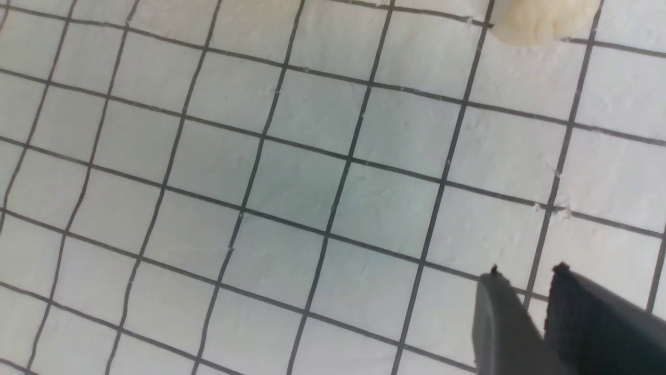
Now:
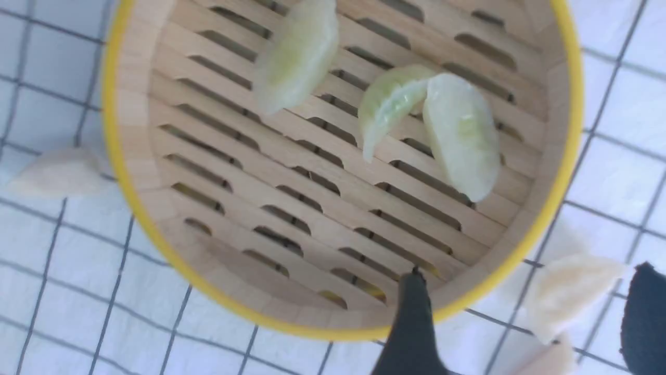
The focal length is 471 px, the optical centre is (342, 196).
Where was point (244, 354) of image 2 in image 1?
[202, 47]
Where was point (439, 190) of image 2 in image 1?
out of view
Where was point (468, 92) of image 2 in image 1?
out of view
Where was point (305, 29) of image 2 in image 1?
out of view
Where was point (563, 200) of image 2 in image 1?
out of view
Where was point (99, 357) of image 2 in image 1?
[50, 78]
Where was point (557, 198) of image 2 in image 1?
out of view
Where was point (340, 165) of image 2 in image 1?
out of view
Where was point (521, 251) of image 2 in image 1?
out of view
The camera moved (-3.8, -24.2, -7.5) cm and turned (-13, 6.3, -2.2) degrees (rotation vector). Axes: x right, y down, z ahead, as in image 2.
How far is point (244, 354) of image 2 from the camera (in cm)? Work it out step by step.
Match in image 1: (202, 47)
Lens distortion: small
Corrected for the turn = (202, 47) rotated by (13, -6.3, 2.2) degrees = (133, -99)
Disparity in y = -99 - 354 = -453 px
Pixels from centre = -99 - 196 = -295 px
Depth = (focal length × move down - pixels from centre × move ahead) / disparity = (471 × (-24.2) - (-295) × (-7.5)) / (-453) = (-11398.2 - 2212.5) / (-453) = -13610.7 / (-453) = 30.0 cm
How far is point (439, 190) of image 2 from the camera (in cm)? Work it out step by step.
Match in image 1: out of view, so can't triangulate
Depth by eye ≈ 25.5 cm
